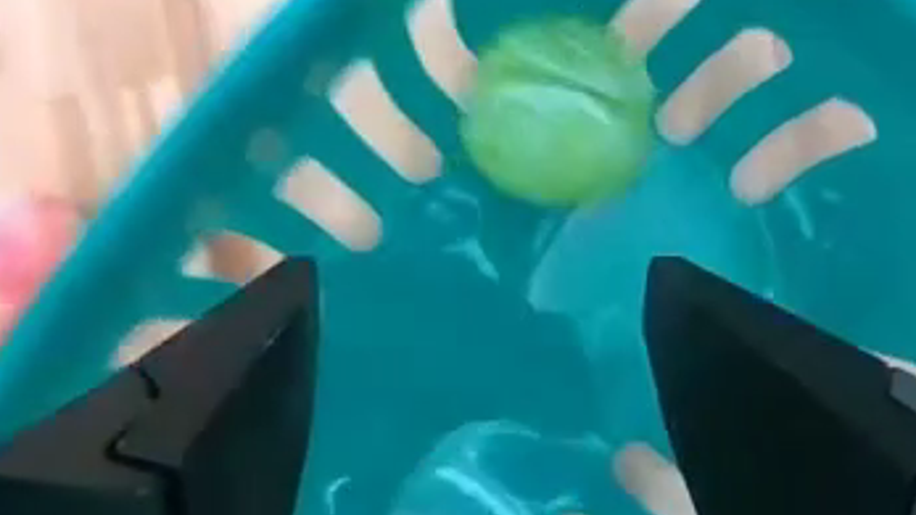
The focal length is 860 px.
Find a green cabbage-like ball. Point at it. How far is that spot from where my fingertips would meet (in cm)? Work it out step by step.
Where the fingertips would meet: pixel (499, 302), depth ≈ 11.0 cm
Green cabbage-like ball: pixel (558, 141), depth ≈ 22.2 cm
Ahead = object depth - fingertip depth = 22.2 - 11.0 = 11.2 cm
Right of the fingertips ≈ 2.6 cm
Down from the fingertips ≈ -2.2 cm
Total distance = √(ahead² + right² + down²) = √(11.2² + 2.6² + (-2.2)²) = 11.7 cm
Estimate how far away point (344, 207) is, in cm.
25.3
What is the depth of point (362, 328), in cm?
25.0
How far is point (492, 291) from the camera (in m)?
0.251
